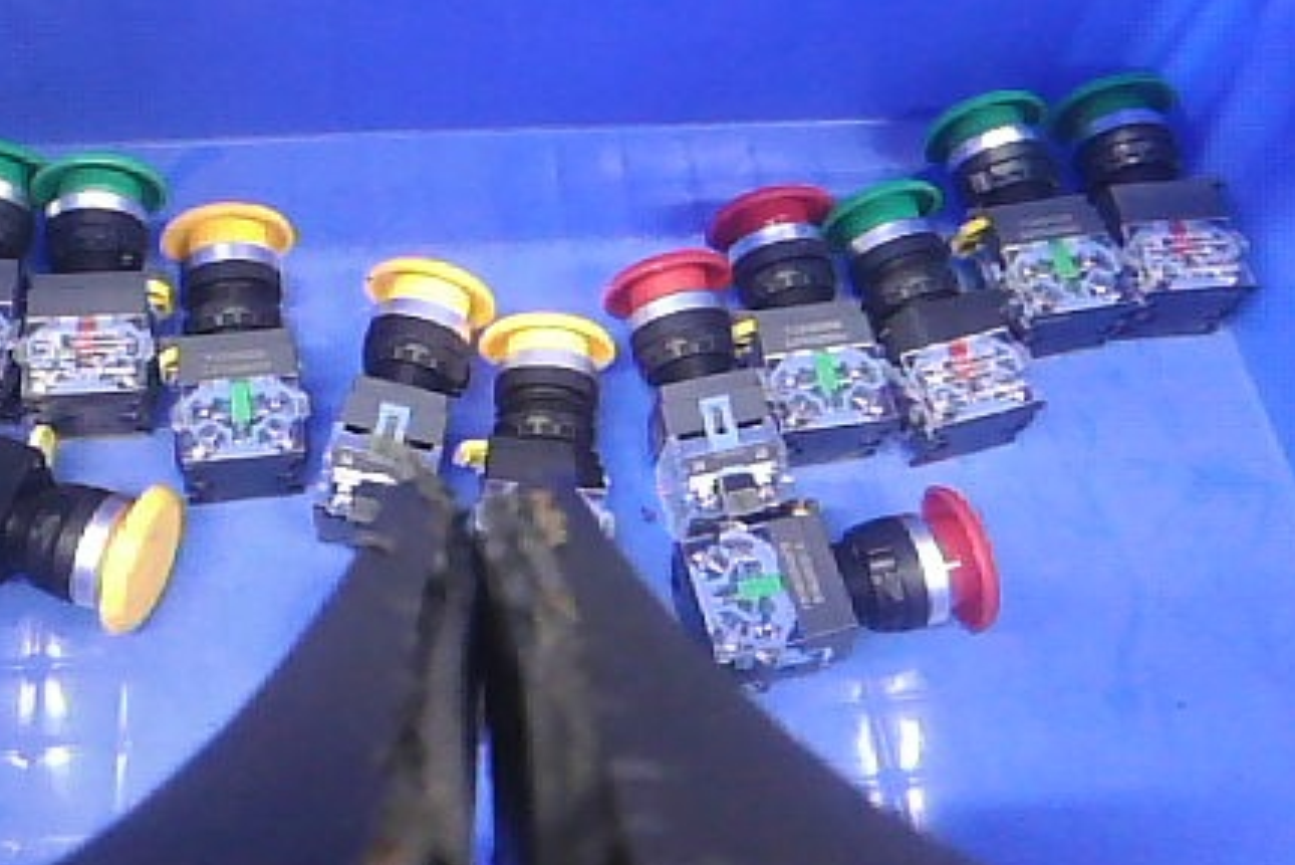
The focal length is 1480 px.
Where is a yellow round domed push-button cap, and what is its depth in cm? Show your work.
Position in the image: (140, 562)
Edges: (110, 632), (167, 490)
Size in the image = √((167 - 110)² + (632 - 490)²) = 153 px
Physical size ≈ 3.7 cm
Depth = focal length × physical size / size in the image = 1480 × 3.7 / 153 = 35.8 cm
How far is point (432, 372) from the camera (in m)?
0.402
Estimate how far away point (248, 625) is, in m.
0.390
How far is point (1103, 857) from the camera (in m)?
0.370
